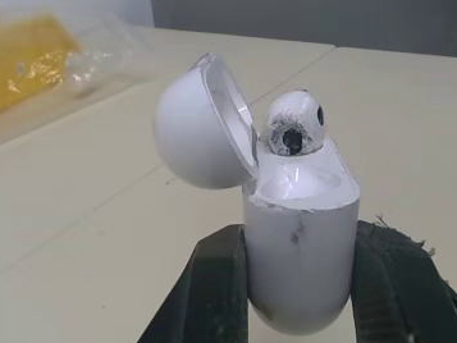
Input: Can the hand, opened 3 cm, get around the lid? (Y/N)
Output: Y
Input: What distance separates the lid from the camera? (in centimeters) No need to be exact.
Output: 8 cm
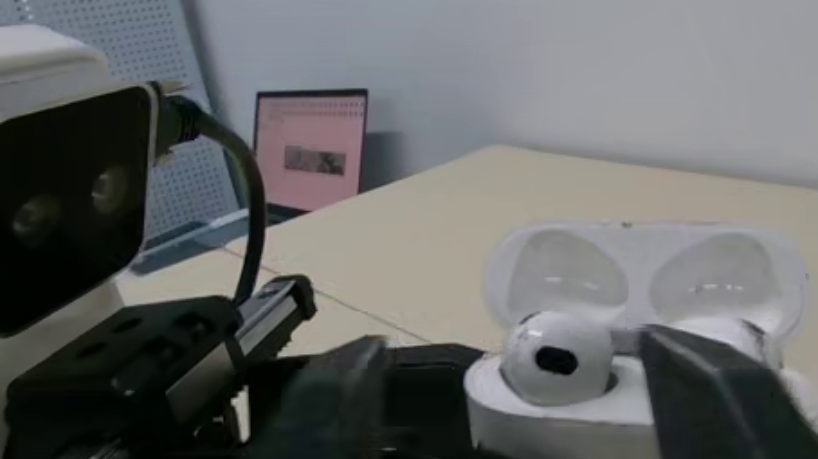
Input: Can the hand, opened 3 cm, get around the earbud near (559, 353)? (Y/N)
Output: Y
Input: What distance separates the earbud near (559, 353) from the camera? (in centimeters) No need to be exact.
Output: 11 cm
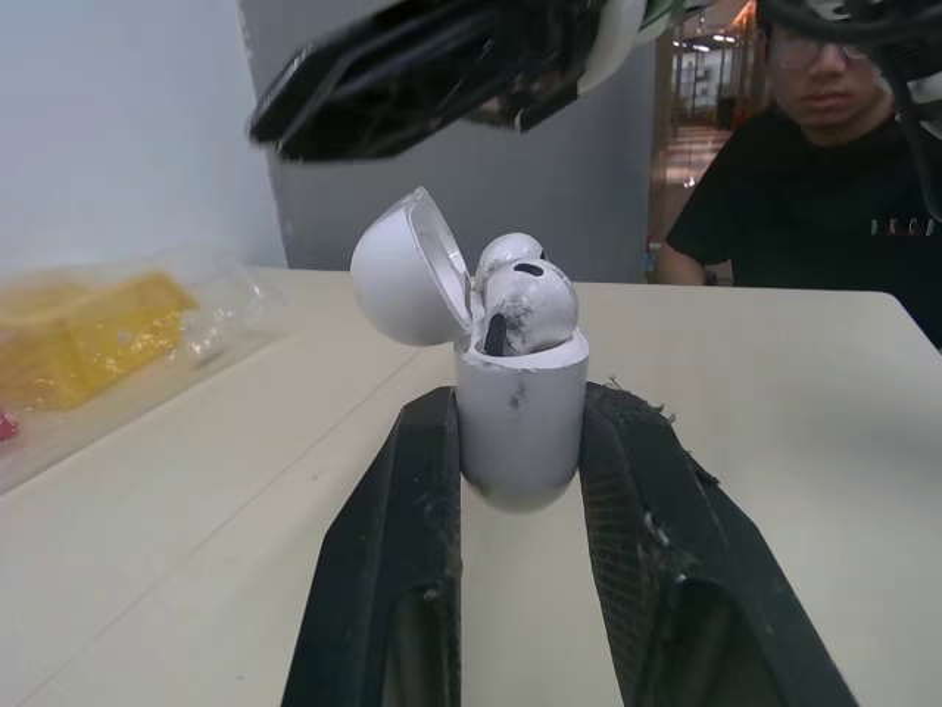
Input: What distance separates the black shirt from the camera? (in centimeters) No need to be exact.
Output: 84 cm
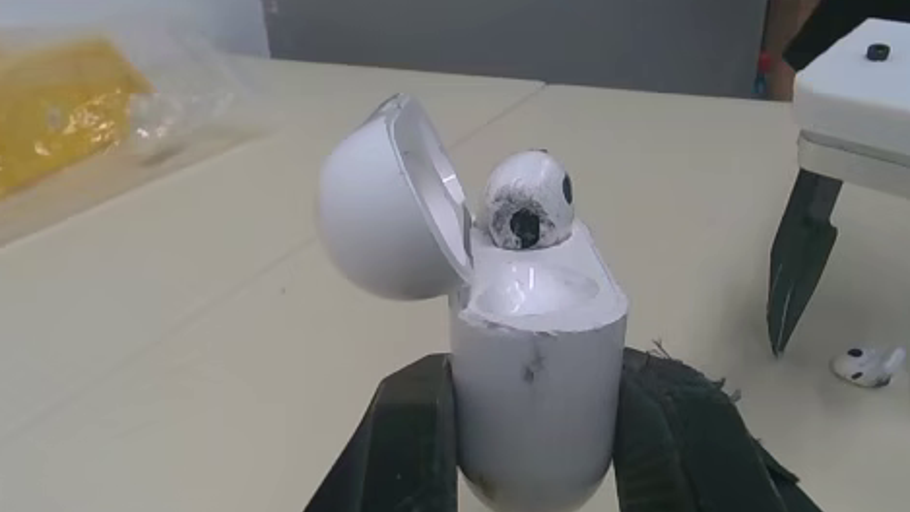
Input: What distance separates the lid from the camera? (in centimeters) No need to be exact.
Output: 8 cm
